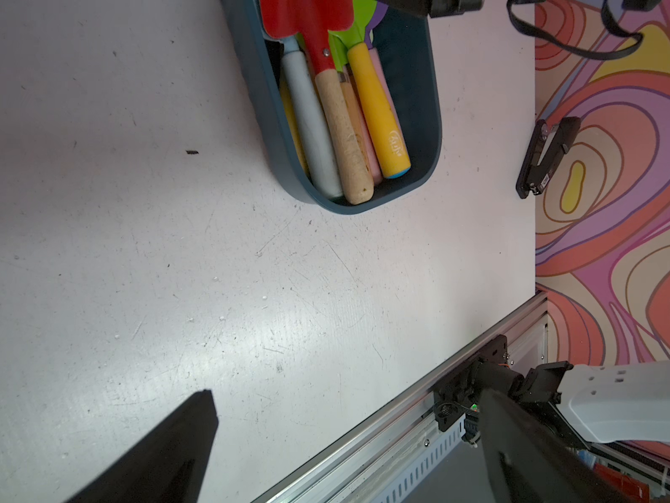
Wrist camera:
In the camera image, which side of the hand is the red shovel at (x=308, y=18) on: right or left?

Left

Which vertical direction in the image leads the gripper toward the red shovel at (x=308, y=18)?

Up

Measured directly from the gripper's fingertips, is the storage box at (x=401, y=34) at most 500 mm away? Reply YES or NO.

YES

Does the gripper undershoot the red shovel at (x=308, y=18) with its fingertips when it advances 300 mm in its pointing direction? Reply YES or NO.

NO

